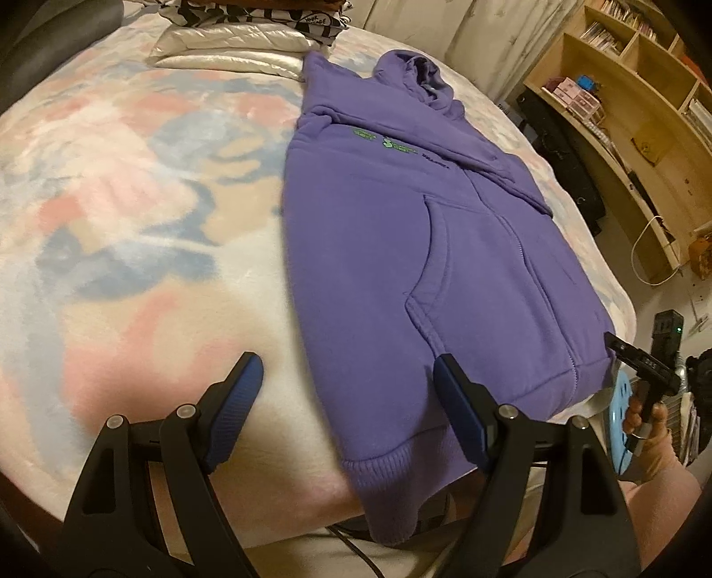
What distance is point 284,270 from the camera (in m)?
0.163

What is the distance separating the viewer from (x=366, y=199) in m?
0.211

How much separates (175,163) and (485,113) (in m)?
0.983

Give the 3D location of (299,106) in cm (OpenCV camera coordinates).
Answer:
(-6.5, -22.0, 29.1)

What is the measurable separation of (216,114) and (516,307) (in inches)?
13.66

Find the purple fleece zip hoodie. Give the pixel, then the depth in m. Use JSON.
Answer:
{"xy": [413, 231], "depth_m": 0.209}

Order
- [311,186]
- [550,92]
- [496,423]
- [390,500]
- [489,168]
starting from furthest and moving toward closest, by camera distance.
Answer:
[550,92]
[489,168]
[311,186]
[390,500]
[496,423]

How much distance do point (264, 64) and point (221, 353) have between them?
1.373ft

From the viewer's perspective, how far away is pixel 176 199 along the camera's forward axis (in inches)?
6.24

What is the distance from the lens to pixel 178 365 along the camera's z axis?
0.110 m

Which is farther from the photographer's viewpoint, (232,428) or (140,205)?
(140,205)

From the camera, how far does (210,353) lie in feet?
0.395

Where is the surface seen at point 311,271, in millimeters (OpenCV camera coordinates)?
(-22, -5, 154)

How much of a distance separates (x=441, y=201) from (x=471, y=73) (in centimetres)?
171.4

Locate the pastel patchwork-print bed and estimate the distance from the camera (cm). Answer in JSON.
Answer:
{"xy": [133, 187], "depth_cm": 14.6}

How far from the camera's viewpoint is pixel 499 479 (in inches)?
1.78

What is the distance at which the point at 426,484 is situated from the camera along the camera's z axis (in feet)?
0.354

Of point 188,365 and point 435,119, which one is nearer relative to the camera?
point 188,365

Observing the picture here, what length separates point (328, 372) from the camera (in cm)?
12.5
